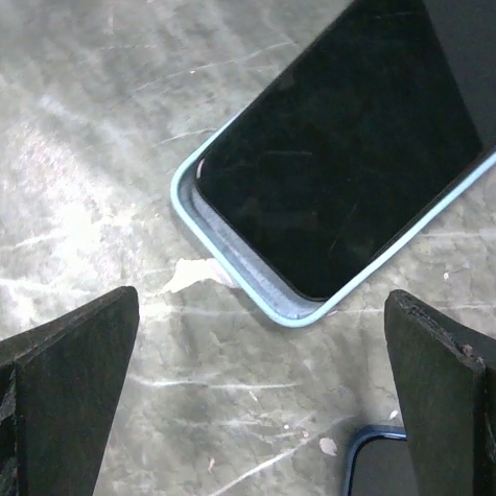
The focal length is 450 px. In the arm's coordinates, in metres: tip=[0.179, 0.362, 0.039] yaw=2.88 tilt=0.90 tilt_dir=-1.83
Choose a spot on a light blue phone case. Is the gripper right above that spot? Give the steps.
Light blue phone case: pixel (290, 310)
Spot straight below the gripper: (263, 294)
Offset right in the image ~ 0.010 m
Offset up in the image ~ -0.007 m
Image right, in the arm's axes = (cos(yaw), sin(yaw)) = (cos(2.88), sin(2.88)) = (-0.966, 0.259)
Image up, in the arm's axes = (-sin(yaw), cos(yaw)) = (-0.259, -0.966)
Move = offset right * image right + offset up * image up = 0.010 * (-0.966, 0.259) + (-0.007) * (-0.259, -0.966) = (-0.008, 0.009) m
Target = tip + move = (0.179, 0.362) + (-0.008, 0.009) = (0.171, 0.371) m
Distance to move = sqrt((-0.008)**2 + 0.009**2) = 0.012 m
Lined up (within 0.02 m)? 0.012 < 0.02, so yes
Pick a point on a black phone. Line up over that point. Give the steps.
Black phone: pixel (431, 72)
Spot straight below the gripper: (263, 294)
Offset right in the image ~ 0.060 m
Offset up in the image ~ 0.080 m
Image right, in the arm's axes = (cos(yaw), sin(yaw)) = (cos(2.88), sin(2.88)) = (-0.966, 0.259)
Image up, in the arm's axes = (-sin(yaw), cos(yaw)) = (-0.259, -0.966)
Move = offset right * image right + offset up * image up = 0.060 * (-0.966, 0.259) + 0.080 * (-0.259, -0.966) = (-0.079, -0.062) m
Target = tip + move = (0.179, 0.362) + (-0.079, -0.062) = (0.100, 0.300) m
Distance to move = sqrt((-0.079)**2 + (-0.062)**2) = 0.100 m
Lined up already (within 0.02 m)? 0.100 >= 0.02, so no
